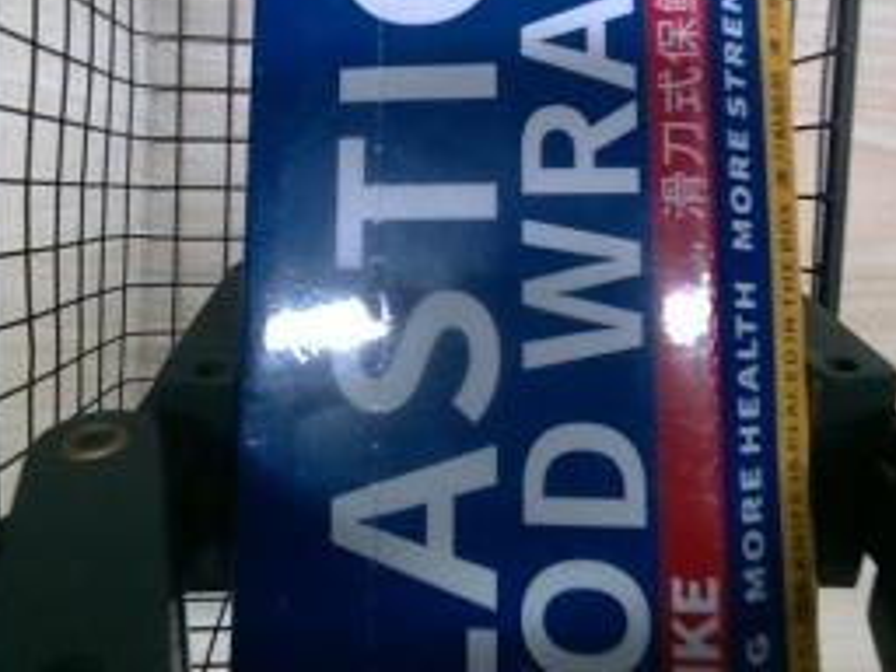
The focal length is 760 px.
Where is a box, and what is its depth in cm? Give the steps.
Pixel: (526, 397)
Endpoints: (250, 252), (796, 252)
Size in pixels = 796 - 250 = 546 px
Actual size ~ 5.0 cm
Depth = focal length * actual size / size in pixels = 760 * 5.0 / 546 = 7.0 cm
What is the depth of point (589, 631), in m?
0.065
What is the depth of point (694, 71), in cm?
6.9
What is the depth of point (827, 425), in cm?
7.6
